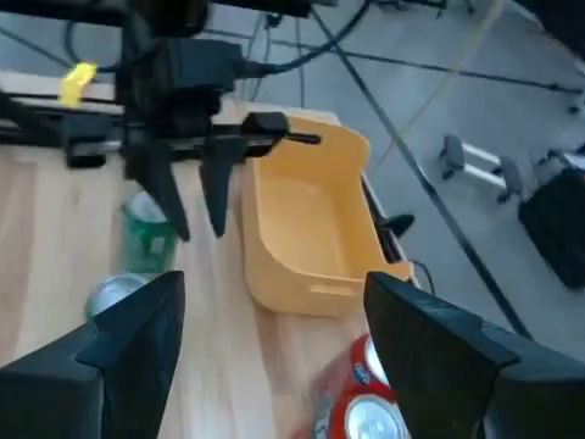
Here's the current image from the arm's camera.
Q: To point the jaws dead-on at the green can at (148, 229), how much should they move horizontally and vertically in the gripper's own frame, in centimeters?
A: The gripper should go 10.2 cm to the left and 8.9 cm down.
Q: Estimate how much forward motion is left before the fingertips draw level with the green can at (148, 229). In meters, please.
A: It's 0.270 m.
